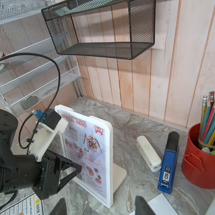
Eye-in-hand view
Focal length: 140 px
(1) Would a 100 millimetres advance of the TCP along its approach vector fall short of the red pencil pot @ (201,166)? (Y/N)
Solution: Y
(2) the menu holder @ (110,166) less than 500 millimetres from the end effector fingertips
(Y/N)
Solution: Y
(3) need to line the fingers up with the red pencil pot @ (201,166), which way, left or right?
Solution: Right
